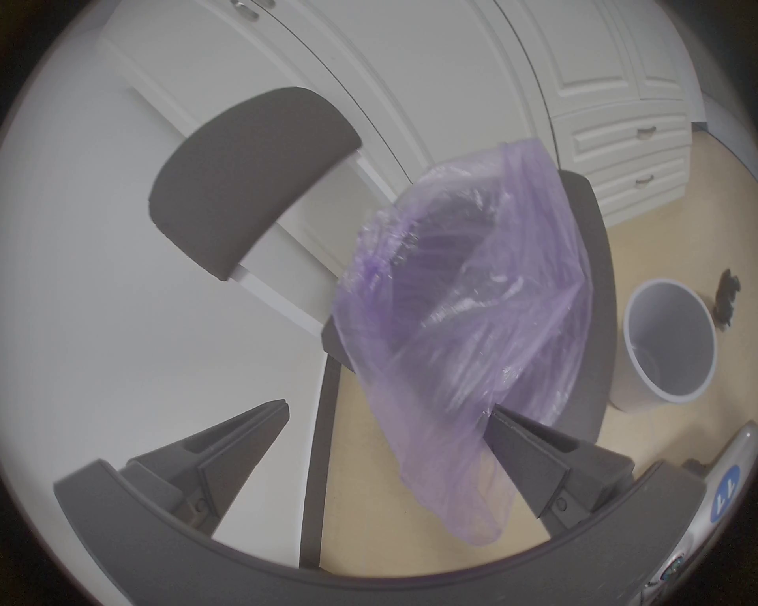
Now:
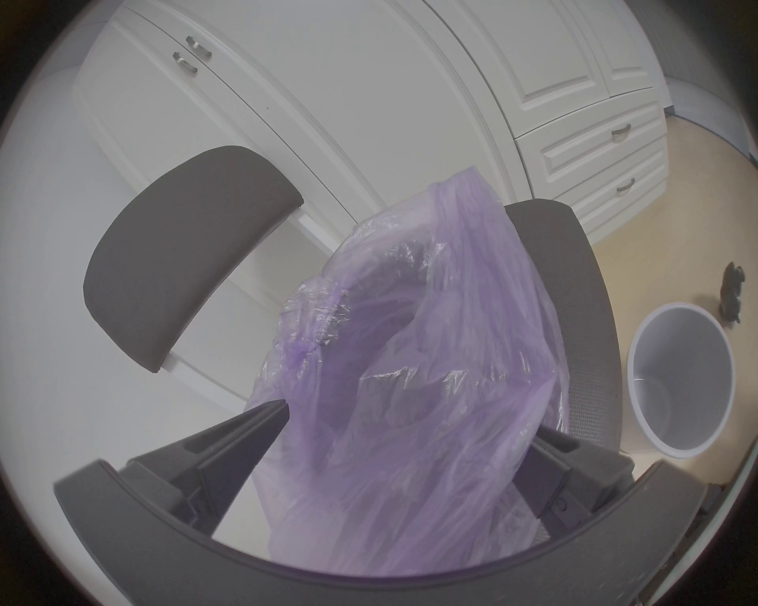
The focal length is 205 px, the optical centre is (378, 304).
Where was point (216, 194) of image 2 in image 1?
[292, 127]
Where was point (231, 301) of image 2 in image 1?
[269, 238]
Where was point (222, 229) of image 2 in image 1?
[298, 157]
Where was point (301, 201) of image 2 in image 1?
[360, 144]
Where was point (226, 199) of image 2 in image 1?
[300, 132]
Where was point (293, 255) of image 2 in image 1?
[341, 195]
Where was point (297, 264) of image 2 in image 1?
[342, 204]
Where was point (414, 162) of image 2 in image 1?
[463, 124]
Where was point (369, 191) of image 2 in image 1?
[419, 143]
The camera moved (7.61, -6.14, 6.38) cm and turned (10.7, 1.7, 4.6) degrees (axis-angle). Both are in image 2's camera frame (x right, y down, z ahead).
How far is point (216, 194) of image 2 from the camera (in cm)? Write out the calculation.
Match in image 1: (292, 127)
Lens distortion: too large to triangulate
Depth ~ 24.3 cm
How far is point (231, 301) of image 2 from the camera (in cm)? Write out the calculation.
Match in image 1: (269, 238)
Lens distortion: too large to triangulate
Depth ~ 56.3 cm
